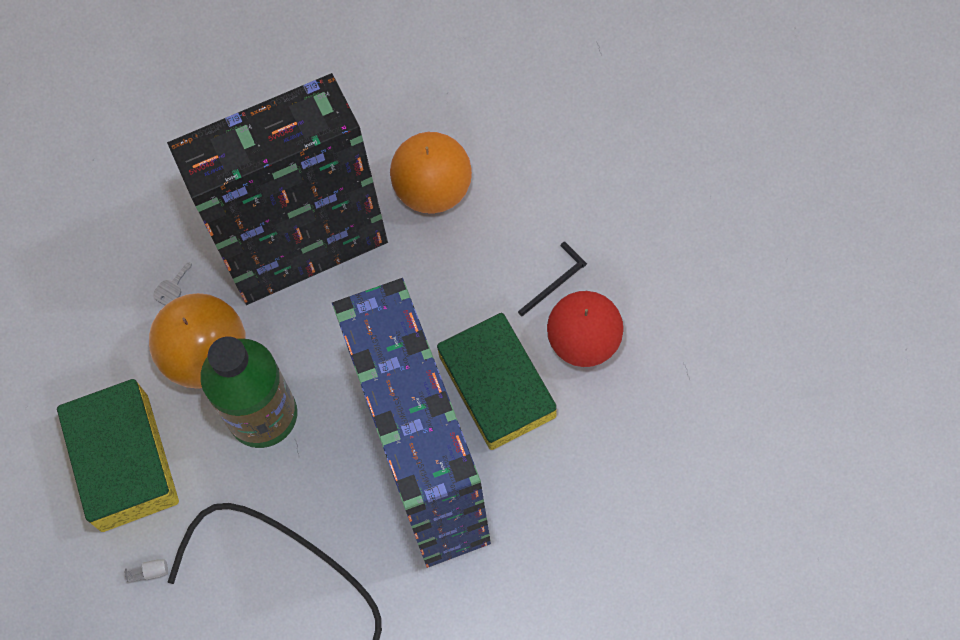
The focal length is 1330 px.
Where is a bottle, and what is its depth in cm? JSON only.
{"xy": [248, 391], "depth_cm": 107.7}
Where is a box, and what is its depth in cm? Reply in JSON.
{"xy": [283, 187], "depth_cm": 108.7}
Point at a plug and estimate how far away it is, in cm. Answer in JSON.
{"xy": [146, 570], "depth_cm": 112.4}
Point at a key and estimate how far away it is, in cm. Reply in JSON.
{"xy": [170, 287], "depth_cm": 123.9}
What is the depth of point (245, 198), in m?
1.076
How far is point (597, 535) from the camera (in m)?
1.132
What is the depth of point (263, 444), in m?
1.169
